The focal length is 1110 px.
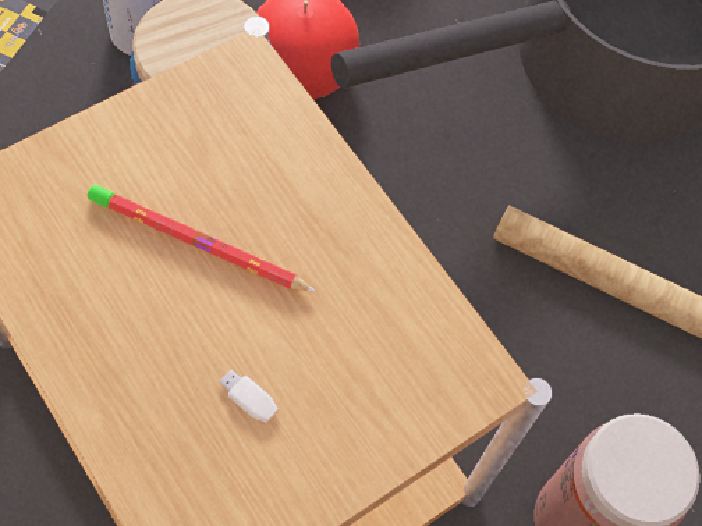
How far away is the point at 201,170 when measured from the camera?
21.55 inches

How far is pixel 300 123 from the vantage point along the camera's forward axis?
0.563 metres

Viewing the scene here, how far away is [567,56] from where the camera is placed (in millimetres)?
757

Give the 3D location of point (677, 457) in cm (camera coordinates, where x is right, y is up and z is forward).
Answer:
(16.8, -10.0, 57.2)

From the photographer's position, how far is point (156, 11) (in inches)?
26.47

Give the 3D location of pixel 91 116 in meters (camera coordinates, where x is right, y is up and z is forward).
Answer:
(-0.129, 0.073, 0.557)

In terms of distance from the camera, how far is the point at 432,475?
0.669m

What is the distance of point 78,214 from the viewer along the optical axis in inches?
20.96

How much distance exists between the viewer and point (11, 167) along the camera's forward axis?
54.1 centimetres

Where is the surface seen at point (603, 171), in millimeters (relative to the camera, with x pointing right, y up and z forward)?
(180, 65, 790)

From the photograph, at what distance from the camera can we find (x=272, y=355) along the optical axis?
508mm

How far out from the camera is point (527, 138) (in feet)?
2.619
